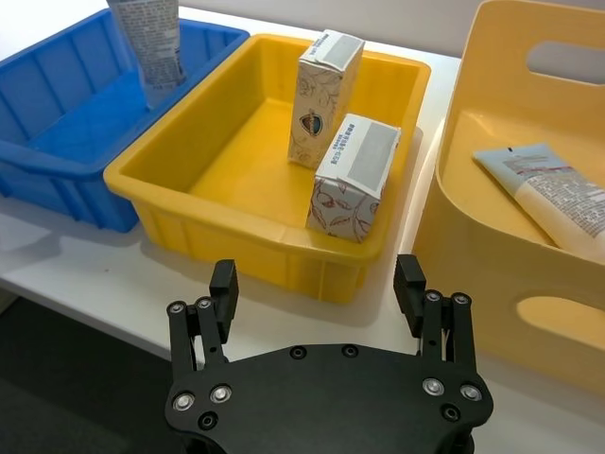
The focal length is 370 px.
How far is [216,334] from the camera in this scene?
14.3 cm

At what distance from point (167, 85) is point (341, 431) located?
334 mm

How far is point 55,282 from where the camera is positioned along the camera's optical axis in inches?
10.28

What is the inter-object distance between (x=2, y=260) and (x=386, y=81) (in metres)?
0.35

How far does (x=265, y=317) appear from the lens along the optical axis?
24.7 cm

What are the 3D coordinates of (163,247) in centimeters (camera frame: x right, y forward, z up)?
(-10.5, 27.5, -1.6)

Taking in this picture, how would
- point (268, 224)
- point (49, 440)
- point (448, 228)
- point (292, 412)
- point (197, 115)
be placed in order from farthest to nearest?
point (49, 440) → point (197, 115) → point (268, 224) → point (448, 228) → point (292, 412)

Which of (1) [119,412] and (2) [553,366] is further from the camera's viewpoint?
(1) [119,412]

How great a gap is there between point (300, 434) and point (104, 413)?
37.72 inches

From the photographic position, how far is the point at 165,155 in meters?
0.27

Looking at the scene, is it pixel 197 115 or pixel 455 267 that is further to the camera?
pixel 197 115

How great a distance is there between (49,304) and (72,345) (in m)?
0.83

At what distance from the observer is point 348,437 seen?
97mm

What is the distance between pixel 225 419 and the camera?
0.10 metres

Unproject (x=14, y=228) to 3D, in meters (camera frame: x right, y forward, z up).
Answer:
(-0.228, 0.290, -0.003)

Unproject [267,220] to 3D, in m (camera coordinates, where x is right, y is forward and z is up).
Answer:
(-0.020, 0.210, 0.002)

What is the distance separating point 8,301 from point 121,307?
101.9 centimetres

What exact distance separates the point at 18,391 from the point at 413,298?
3.516 feet

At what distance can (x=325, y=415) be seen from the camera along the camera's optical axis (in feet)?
0.34

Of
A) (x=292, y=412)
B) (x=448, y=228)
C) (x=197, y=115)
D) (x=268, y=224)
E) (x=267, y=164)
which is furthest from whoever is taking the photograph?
(x=267, y=164)

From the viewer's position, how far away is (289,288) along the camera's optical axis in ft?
0.84

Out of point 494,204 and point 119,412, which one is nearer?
point 494,204

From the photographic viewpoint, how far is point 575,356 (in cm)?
19.4
